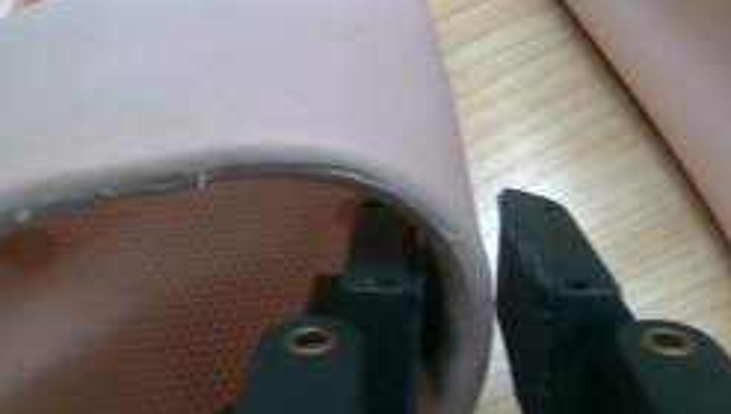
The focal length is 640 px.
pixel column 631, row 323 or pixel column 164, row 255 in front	Pixel column 631, row 323
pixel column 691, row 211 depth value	16.5 cm
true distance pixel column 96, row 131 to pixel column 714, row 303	14.2 cm
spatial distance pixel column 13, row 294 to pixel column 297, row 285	5.5 cm
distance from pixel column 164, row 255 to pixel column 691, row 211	13.2 cm
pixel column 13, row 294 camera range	12.9 cm
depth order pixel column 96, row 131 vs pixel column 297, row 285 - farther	Pixel column 297, row 285
